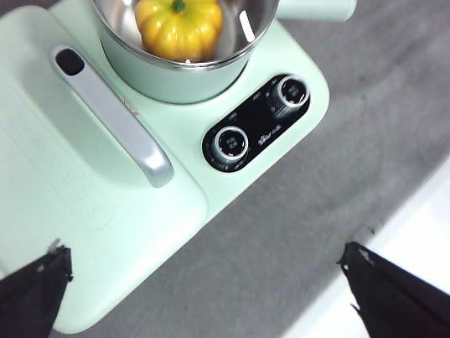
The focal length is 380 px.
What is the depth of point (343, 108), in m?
0.469
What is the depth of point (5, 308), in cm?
9.0
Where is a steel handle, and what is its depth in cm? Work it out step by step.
Pixel: (76, 71)
Opposite edges: (57, 46), (169, 181)
Apparent span = √((169 − 57)² + (181 − 46)²) = 175 px
Physical span ≈ 13.8 cm
Distance from the camera = focal length × physical span ÷ apparent span = 380 × 13.8 ÷ 175 = 30.0 cm
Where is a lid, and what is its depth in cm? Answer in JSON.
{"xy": [145, 36], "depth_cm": 33.8}
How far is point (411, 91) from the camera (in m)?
0.487
